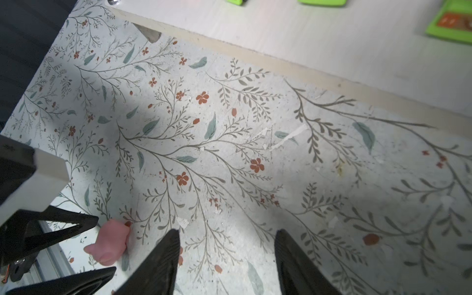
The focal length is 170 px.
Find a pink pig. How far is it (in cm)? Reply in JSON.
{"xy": [109, 247], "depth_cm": 18.1}
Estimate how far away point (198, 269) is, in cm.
16.5
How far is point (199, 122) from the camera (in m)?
0.203
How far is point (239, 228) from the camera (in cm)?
16.1
